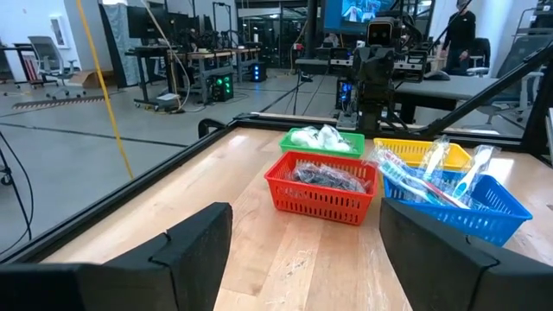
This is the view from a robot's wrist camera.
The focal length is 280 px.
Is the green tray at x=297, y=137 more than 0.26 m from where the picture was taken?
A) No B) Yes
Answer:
B
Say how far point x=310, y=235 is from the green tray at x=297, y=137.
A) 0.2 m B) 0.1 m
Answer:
A
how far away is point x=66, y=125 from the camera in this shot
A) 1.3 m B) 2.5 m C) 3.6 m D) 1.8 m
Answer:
C
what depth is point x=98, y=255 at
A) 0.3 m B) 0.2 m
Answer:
A
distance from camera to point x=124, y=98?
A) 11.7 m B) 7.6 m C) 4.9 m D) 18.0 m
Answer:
C
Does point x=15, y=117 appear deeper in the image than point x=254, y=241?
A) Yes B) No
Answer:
A
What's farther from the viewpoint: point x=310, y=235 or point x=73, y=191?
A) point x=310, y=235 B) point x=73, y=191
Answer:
B
